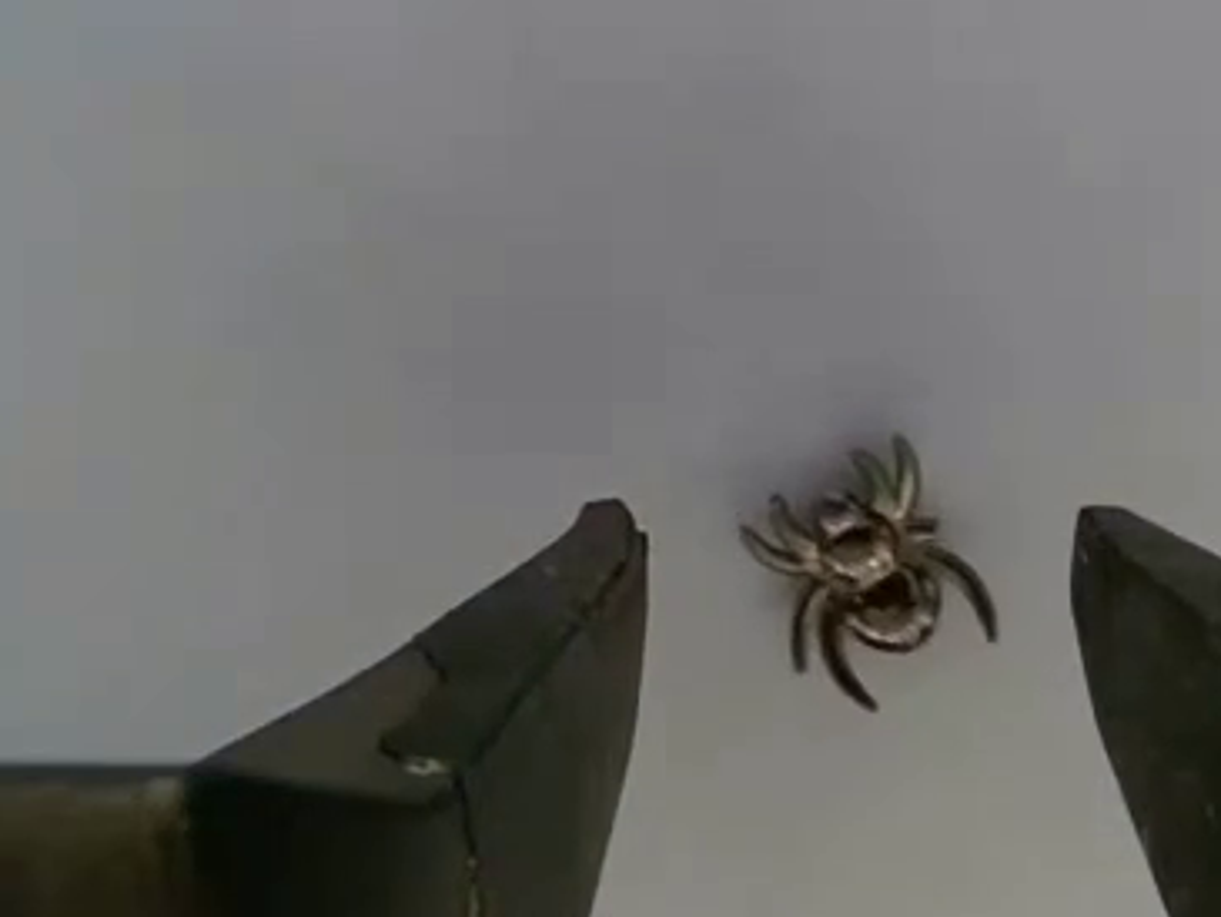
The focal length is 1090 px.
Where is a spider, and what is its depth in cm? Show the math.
Location: (868, 567)
Endpoints: (791, 618), (942, 539)
Size in the image = sqrt((942 - 791)^2 + (618 - 539)^2) = 170 px
Physical size ≈ 2.2 cm
Depth = focal length * physical size / size in the image = 1090 * 2.2 / 170 = 14.1 cm
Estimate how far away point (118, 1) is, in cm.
11.2
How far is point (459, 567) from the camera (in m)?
0.133
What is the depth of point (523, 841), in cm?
7.1
